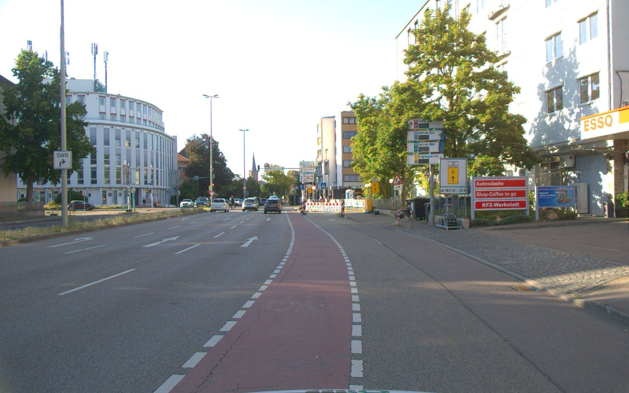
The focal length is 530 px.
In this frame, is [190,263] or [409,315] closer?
[409,315]

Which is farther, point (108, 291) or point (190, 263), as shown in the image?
point (190, 263)

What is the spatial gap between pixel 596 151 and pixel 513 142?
3858 mm

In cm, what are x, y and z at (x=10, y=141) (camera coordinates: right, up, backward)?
(-2830, 456, -4851)

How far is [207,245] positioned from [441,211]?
14.5 m

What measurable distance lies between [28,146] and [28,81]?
602 cm

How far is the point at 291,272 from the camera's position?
431 inches

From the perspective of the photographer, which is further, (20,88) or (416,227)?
(20,88)

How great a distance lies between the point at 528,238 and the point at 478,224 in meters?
6.42

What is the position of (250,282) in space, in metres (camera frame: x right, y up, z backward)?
(-1.25, -1.54, -9.62)

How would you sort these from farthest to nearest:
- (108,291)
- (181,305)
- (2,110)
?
(2,110) → (108,291) → (181,305)

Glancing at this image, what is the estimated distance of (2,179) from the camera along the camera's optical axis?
172 feet

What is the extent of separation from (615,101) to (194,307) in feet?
76.1

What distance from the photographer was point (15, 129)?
48599 mm

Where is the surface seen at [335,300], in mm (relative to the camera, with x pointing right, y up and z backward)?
(249, -1562, -8063)

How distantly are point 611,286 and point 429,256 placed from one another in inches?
220

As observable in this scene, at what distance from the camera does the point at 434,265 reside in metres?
12.3

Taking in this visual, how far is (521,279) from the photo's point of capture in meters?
10.4

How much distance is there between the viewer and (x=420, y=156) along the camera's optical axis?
87.6ft

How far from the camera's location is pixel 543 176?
2996cm

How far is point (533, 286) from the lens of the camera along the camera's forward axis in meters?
9.65

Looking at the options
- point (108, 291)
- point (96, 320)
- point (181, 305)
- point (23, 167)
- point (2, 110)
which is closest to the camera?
point (96, 320)

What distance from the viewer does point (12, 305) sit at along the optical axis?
24.7 feet
